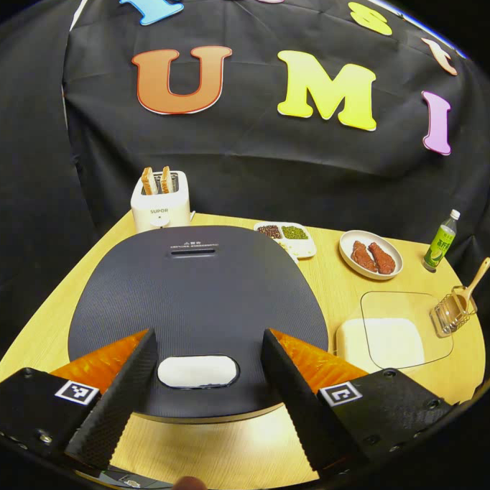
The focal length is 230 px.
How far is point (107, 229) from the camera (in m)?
0.845
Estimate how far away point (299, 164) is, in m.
0.619
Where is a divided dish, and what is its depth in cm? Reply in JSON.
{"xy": [287, 236], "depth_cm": 56.3}
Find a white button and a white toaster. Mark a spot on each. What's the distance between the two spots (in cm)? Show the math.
White button: pixel (197, 371), depth ~ 12.5 cm
White toaster: pixel (159, 200), depth ~ 40.5 cm
Difference across the image ~ 20.3 cm
Depth difference = 40.5 - 12.5 = 28.0 cm
Straight-line distance = sqrt(difference across the image**2 + depth difference**2) = sqrt(20.3**2 + 28.0**2) = 34.6 cm
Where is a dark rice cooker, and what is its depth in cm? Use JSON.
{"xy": [190, 297], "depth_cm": 17.8}
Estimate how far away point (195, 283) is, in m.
0.190
